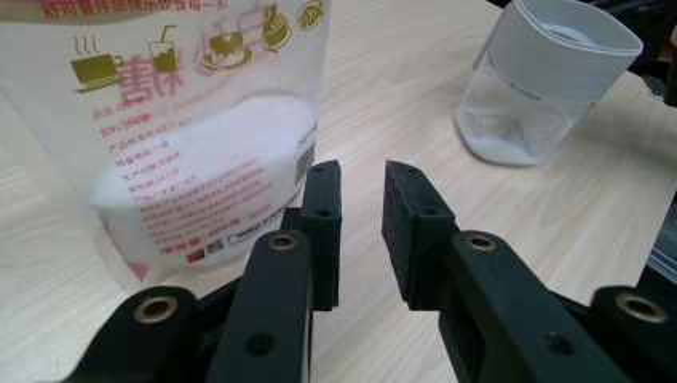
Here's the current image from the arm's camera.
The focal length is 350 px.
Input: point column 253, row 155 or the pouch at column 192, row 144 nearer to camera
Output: pouch at column 192, row 144
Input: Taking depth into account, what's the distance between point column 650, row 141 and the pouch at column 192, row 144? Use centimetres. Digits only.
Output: 42.5
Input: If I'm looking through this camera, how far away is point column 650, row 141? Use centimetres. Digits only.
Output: 34.2
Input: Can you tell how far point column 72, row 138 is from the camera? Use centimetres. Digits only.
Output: 9.6
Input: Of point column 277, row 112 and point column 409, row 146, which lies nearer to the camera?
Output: point column 277, row 112
